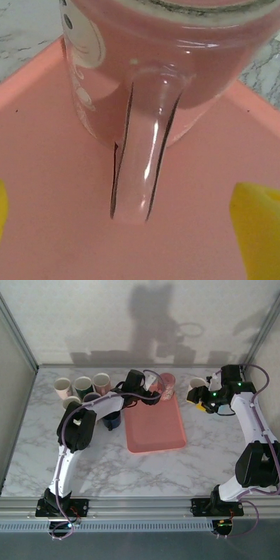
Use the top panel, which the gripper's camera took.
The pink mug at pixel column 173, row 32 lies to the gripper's right.
